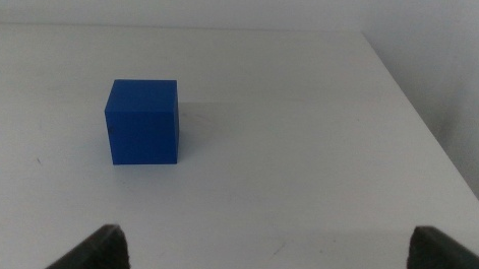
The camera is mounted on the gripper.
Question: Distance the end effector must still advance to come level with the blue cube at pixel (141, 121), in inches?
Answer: Close to 9.3 inches.

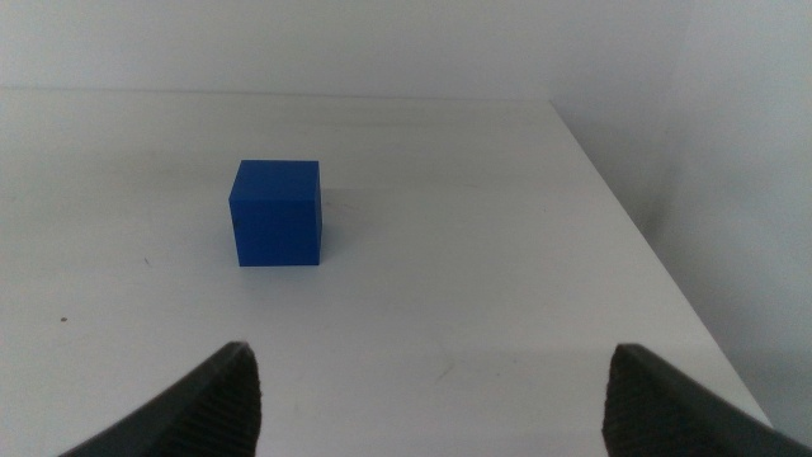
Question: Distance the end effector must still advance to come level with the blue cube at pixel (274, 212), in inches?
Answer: Close to 9.4 inches.

